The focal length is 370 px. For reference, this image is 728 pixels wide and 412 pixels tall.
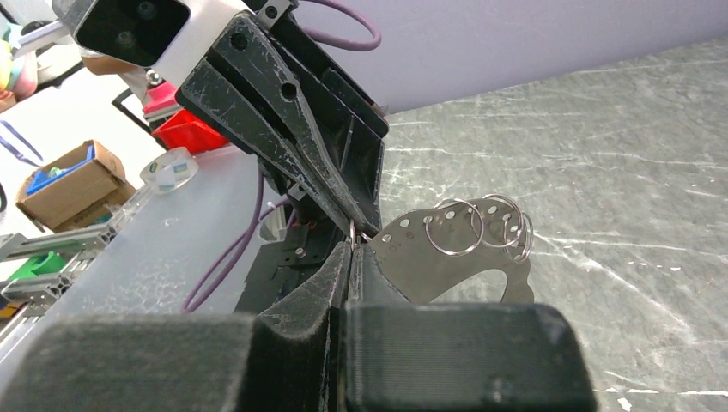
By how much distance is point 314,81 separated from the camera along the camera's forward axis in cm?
19.7

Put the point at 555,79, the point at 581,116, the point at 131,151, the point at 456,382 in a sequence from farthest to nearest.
the point at 131,151
the point at 555,79
the point at 581,116
the point at 456,382

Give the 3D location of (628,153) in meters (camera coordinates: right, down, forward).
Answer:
(0.296, -0.059, 0.424)

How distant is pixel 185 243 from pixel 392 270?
1.783ft

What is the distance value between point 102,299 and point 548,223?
63.1 centimetres

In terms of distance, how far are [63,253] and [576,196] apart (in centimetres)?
89.3

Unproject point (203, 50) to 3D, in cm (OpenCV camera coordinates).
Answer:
(-8.1, -7.4, 17.8)

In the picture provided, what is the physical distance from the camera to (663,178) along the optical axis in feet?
1.250

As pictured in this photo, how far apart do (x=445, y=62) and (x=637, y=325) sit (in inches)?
19.78

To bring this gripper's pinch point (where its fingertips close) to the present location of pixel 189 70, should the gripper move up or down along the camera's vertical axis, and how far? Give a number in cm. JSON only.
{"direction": "up", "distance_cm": 8.4}

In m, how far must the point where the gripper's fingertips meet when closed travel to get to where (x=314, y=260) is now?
0.315

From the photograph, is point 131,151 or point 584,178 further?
point 131,151

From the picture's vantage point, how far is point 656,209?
355 millimetres

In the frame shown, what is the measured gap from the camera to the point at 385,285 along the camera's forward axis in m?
0.097

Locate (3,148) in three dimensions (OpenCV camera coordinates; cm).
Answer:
(-194.3, -29.3, 195.1)

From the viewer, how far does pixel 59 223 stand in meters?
0.911

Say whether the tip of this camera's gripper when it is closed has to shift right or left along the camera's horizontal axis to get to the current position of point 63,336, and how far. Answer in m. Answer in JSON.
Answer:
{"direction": "left", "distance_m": 0.021}

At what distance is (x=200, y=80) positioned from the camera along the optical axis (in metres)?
0.179

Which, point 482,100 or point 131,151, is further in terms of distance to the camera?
point 131,151

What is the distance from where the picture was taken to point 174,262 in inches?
22.40

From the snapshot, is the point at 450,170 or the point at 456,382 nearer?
the point at 456,382

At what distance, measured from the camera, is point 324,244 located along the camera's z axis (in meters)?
0.471

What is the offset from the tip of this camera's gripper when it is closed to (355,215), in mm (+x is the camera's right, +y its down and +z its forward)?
(-1, -14, 14)

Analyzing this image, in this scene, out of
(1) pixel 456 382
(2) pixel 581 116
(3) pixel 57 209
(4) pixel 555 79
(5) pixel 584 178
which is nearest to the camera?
(1) pixel 456 382

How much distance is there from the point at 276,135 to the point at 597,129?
451 millimetres

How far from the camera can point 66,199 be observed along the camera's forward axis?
898 mm

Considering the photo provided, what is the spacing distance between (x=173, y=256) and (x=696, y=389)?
626mm
